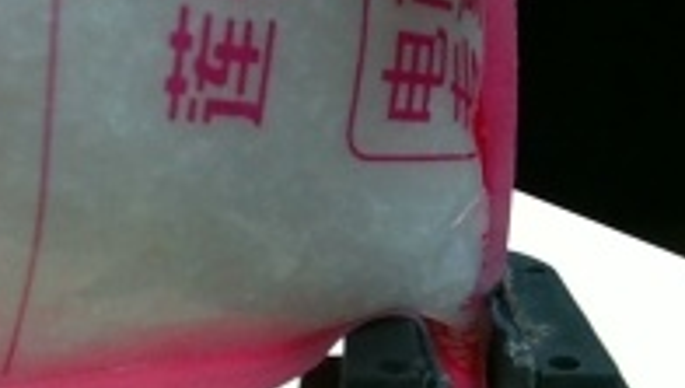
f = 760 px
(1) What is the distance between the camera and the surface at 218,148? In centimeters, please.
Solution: Roughly 7.1 cm.
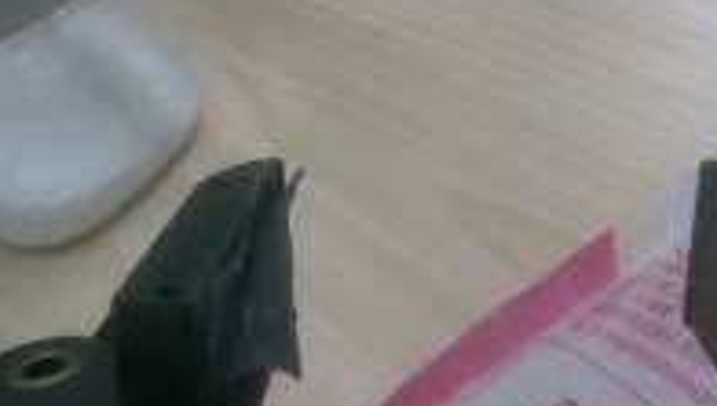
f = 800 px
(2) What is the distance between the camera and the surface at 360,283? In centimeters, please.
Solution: Roughly 20.4 cm.
